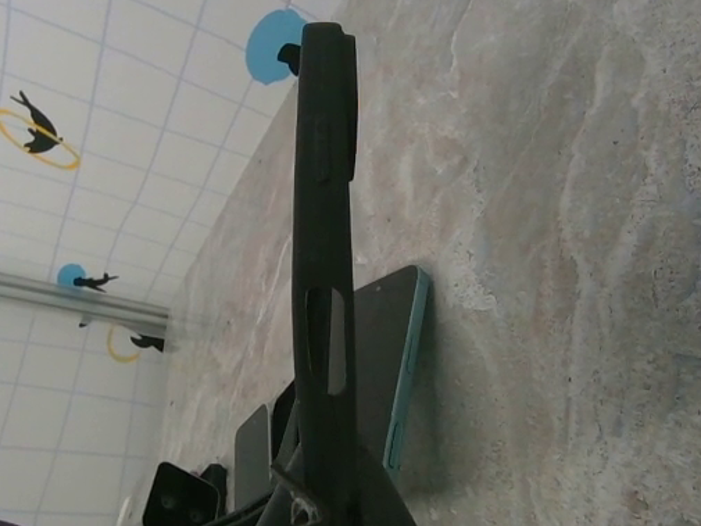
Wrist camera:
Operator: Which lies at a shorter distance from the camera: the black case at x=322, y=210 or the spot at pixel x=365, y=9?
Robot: The black case at x=322, y=210.
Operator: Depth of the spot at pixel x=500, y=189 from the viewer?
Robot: 0.239 metres.
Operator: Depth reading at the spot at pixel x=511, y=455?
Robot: 0.198 metres.
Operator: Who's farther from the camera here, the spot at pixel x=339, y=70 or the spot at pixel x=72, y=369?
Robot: The spot at pixel x=72, y=369.
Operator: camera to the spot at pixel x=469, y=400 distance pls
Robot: 0.223 metres.
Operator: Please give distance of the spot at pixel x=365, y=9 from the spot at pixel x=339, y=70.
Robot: 0.366 metres.
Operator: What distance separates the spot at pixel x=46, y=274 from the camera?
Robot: 0.850 metres.
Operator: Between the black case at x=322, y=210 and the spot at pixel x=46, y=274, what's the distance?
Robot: 0.901 metres.
